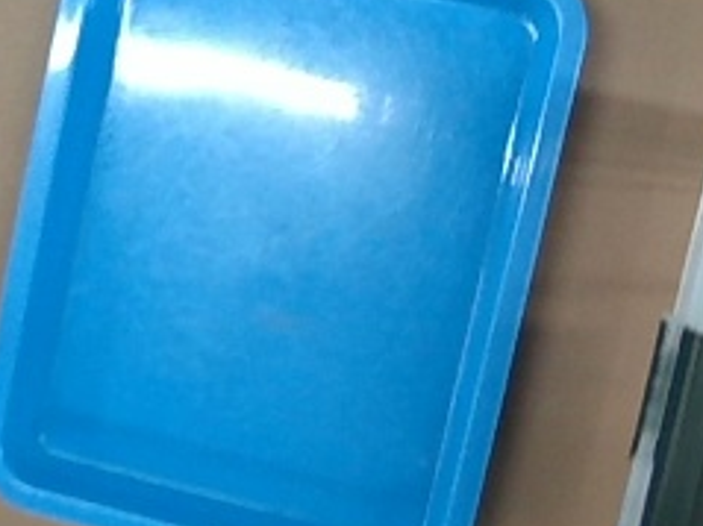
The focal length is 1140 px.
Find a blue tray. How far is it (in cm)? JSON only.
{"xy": [277, 268], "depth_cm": 60.2}
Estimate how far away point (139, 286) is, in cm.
61.0
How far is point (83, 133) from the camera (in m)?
0.60
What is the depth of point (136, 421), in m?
0.61
